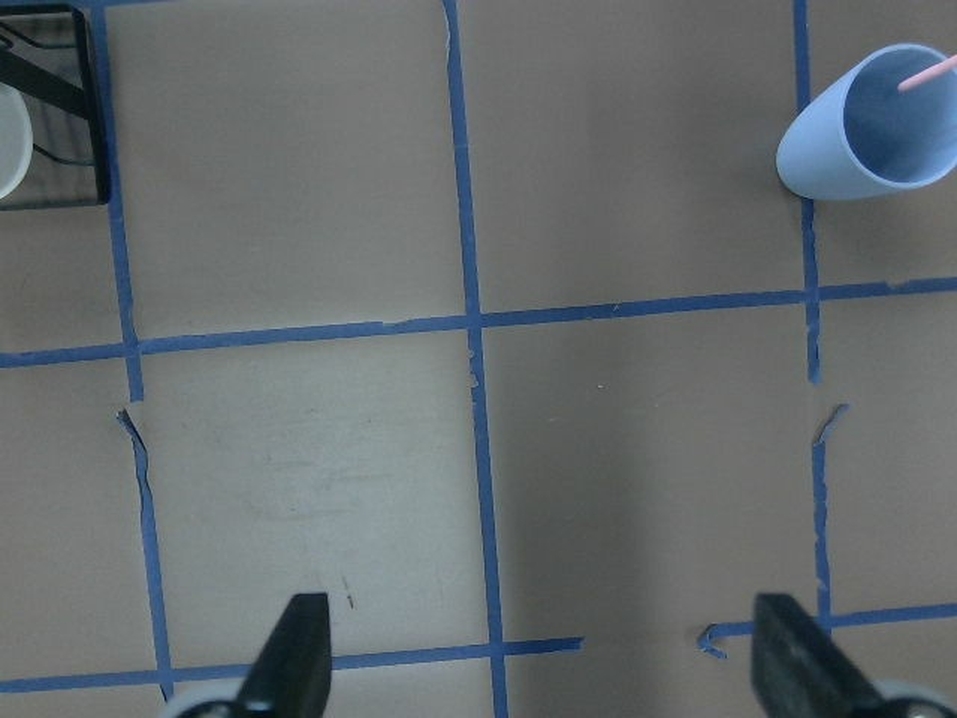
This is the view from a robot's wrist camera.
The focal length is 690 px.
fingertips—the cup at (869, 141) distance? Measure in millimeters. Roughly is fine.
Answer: About 442 millimeters
